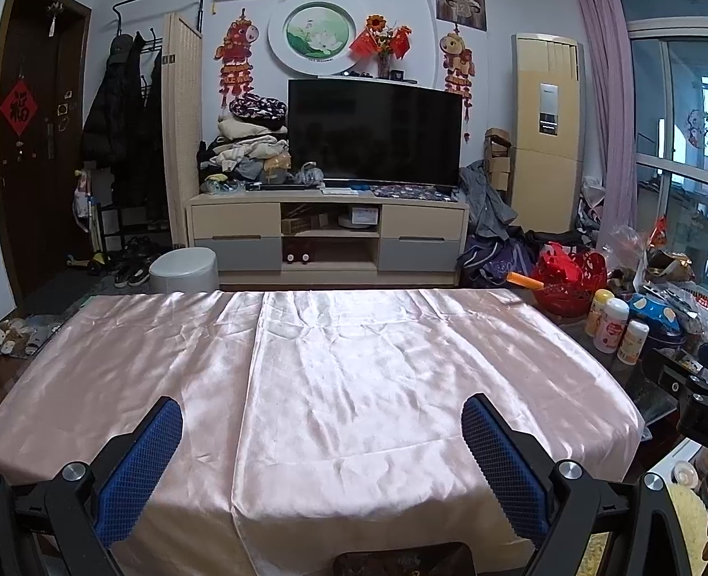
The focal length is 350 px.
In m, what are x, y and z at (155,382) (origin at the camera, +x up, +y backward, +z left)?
(-0.136, -0.429, 0.286)

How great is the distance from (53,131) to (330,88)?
1.961 metres

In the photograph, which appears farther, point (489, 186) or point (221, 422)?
point (489, 186)

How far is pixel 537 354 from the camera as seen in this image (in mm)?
557

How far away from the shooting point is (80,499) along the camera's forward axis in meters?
0.050

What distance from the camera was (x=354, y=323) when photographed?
643mm

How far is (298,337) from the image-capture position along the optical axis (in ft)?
1.905

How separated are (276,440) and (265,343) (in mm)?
218

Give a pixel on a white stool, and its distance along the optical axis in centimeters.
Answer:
(184,272), 129.1 centimeters

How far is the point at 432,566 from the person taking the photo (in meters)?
0.416

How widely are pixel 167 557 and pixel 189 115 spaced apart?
1.908 metres

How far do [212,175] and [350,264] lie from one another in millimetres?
916

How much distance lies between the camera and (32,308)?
1.329 m

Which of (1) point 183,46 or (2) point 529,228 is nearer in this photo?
(1) point 183,46

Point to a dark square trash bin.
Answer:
(405,574)

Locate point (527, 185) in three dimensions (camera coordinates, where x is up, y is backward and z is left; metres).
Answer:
(0.637, -1.892, -1.085)

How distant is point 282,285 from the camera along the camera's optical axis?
71.29 inches

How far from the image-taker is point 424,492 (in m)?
0.308

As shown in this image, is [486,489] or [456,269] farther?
[456,269]

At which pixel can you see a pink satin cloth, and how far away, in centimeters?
(324, 378), 48.4 centimeters
